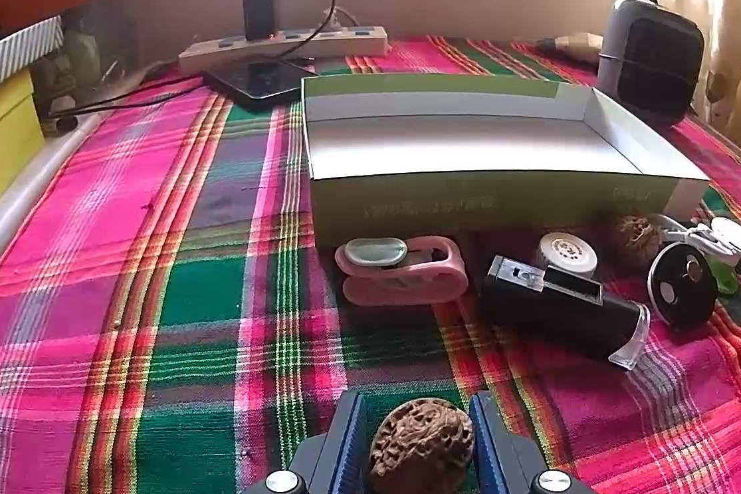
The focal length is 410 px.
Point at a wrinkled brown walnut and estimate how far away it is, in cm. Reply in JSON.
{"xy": [421, 452], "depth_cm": 9.7}
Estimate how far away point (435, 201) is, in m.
0.178
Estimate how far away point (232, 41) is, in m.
0.398
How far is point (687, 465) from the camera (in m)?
0.119
